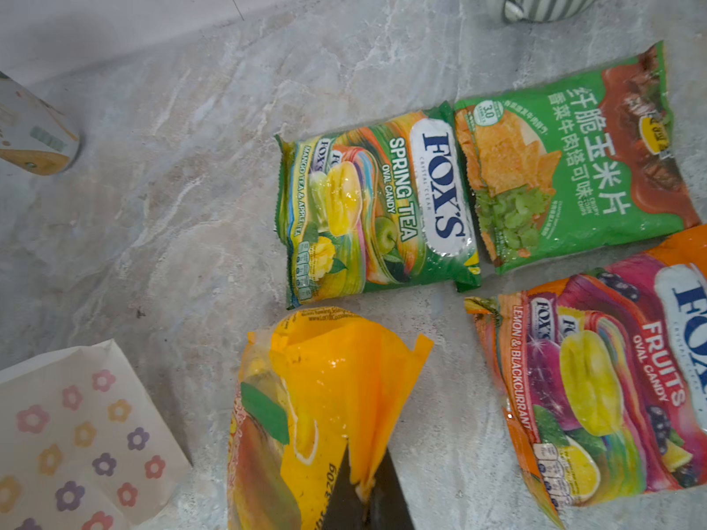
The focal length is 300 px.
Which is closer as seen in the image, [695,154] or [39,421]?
[39,421]

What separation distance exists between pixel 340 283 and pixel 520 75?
8.76 inches

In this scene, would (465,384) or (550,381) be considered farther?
(465,384)

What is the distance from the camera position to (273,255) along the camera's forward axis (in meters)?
0.26

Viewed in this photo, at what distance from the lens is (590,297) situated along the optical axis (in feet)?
0.56

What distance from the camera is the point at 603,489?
0.478ft

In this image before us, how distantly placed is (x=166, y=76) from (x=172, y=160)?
100mm

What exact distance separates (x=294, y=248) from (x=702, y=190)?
295 mm

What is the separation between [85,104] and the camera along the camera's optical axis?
359 millimetres

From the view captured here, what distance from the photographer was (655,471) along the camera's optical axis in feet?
0.48

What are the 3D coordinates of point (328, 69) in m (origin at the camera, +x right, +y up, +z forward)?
(-0.022, 0.173, 0.298)

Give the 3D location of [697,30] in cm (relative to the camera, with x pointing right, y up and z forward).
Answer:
(26.5, 16.8, 23.1)

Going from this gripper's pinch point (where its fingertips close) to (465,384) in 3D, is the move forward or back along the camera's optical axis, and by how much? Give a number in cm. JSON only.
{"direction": "forward", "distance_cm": 11.3}

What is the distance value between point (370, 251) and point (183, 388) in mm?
190

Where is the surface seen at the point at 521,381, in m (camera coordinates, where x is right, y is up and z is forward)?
(0.100, -0.065, 0.168)

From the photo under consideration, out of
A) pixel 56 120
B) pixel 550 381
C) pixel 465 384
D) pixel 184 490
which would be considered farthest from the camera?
pixel 56 120

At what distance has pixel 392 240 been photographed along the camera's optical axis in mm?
206

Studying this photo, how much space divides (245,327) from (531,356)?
0.21 metres

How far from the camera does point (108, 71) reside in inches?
14.33

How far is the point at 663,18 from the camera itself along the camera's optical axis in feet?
0.78

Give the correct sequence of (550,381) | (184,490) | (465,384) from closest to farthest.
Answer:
(550,381) < (465,384) < (184,490)

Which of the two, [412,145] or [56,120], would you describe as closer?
[412,145]

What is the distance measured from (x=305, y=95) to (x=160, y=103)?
161mm

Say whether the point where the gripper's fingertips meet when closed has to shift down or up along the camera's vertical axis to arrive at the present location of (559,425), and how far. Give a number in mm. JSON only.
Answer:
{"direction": "down", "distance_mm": 27}

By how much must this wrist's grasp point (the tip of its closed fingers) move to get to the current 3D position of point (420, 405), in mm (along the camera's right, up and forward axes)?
(46, -39, 116)

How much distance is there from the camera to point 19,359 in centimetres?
29.3

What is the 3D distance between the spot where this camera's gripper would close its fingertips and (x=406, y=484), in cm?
14.0
